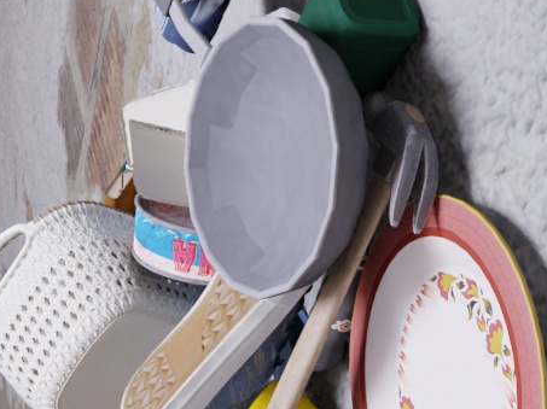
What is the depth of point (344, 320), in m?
0.776
